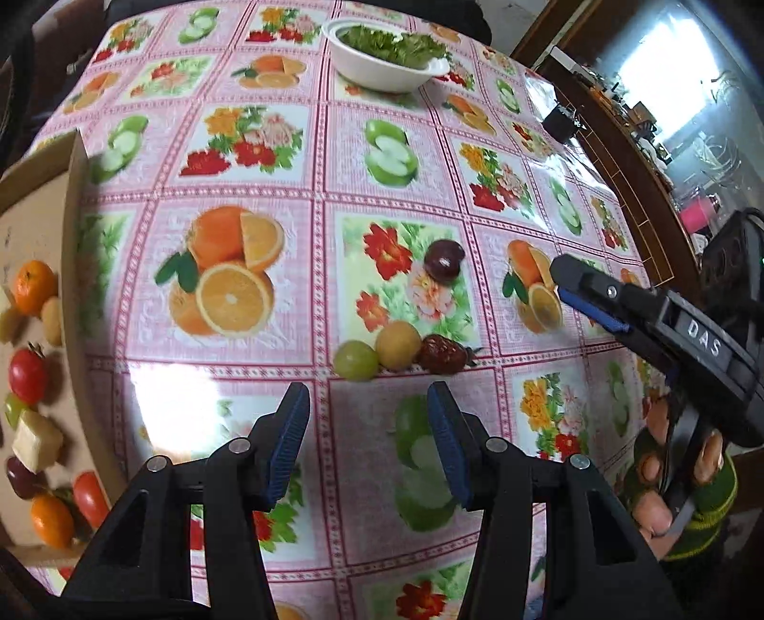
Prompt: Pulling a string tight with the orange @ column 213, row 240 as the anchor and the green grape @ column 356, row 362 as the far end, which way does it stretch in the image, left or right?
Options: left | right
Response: right

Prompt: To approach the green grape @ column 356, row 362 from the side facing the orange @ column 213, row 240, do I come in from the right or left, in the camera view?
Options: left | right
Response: left

